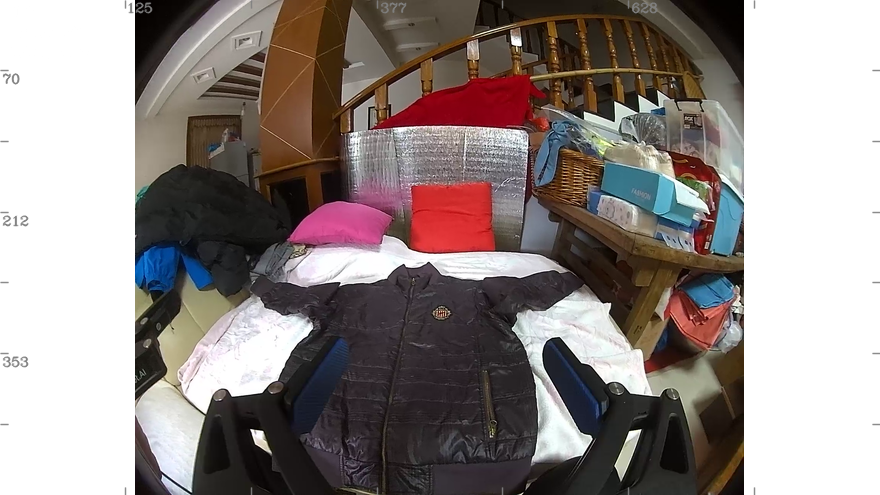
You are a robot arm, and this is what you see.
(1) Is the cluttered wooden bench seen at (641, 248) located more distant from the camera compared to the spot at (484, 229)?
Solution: no
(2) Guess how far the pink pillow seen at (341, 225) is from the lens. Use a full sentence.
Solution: The distance from the camera to the pink pillow seen at (341, 225) is 82.6 centimetres.
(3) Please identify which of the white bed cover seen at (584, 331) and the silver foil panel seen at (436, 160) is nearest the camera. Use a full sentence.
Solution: From the camera's viewpoint, the closer of the white bed cover seen at (584, 331) and the silver foil panel seen at (436, 160) is the white bed cover.
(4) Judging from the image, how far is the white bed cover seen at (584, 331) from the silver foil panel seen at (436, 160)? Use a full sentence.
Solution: Measured point to point, the white bed cover seen at (584, 331) and the silver foil panel seen at (436, 160) are 101.8 centimetres apart.
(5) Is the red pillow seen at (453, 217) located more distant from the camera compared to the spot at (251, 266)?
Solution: yes
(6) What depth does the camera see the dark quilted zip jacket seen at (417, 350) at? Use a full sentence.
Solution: In this image, the depth of the dark quilted zip jacket seen at (417, 350) is roughly 46.0 centimetres.
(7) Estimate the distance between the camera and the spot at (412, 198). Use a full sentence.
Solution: The camera depth at the spot at (412, 198) is 116.7 centimetres.
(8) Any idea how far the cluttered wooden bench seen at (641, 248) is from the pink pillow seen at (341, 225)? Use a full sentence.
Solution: The actual distance between the cluttered wooden bench seen at (641, 248) and the pink pillow seen at (341, 225) is close to 97.9 centimetres.
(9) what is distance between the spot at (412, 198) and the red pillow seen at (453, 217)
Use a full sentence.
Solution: distance from the spot at (412, 198) to the red pillow seen at (453, 217) is roughly 25.1 centimetres
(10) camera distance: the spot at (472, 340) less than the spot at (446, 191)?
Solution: yes
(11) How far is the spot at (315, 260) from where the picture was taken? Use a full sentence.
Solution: In this image, the depth of the spot at (315, 260) is roughly 81.7 centimetres.
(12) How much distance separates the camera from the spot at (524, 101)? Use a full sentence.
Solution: In this image, the depth of the spot at (524, 101) is roughly 92.3 centimetres.
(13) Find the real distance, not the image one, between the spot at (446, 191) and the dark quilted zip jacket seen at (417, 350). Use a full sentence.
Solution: Between the spot at (446, 191) and the dark quilted zip jacket seen at (417, 350), the distance is 88.4 centimetres.
